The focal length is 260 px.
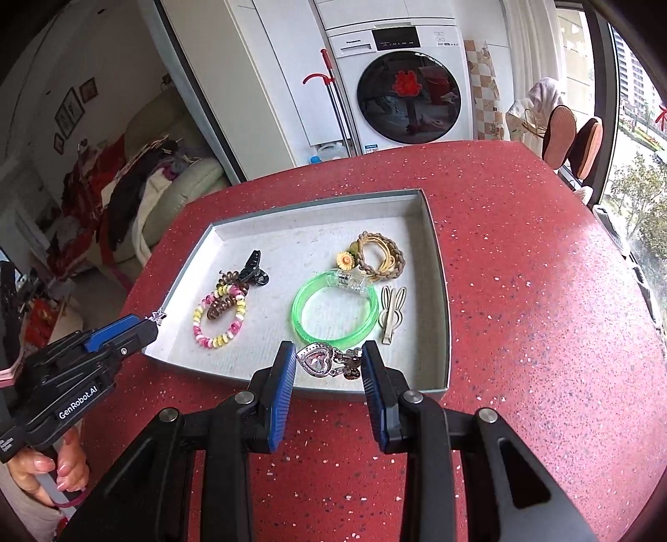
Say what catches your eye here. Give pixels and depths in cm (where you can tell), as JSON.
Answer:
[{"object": "pink-yellow bead bracelet", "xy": [219, 317]}, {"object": "heart-shaped pendant clip", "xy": [319, 360], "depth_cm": 12.3}, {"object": "red speckled table", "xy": [521, 292], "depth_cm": 18.3}, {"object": "yellow flower", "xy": [344, 260], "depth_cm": 24.2}, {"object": "clear clip", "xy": [354, 281]}, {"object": "green bangle", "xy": [333, 312]}]

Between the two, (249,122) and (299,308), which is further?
(249,122)

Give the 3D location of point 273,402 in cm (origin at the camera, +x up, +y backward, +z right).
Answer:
(-3.7, -7.3, -1.6)

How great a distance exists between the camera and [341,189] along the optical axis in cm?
36.1

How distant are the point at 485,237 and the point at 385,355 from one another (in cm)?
16.7

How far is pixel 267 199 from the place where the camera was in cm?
41.0

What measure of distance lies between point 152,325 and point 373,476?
198 mm

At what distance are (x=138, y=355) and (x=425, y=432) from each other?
36.2 cm

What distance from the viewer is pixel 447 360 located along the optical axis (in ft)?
0.464

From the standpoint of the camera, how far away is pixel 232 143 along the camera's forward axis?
3.168ft

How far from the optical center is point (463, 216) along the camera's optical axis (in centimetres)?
26.0

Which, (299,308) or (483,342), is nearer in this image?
(483,342)

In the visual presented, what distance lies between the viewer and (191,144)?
1100 mm

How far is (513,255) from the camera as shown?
0.680ft

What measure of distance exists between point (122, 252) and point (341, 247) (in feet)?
4.122

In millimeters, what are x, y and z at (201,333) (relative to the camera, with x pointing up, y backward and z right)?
(-54, -256, -137)

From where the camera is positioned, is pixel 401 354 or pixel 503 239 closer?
pixel 401 354

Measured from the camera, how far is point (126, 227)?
0.919m
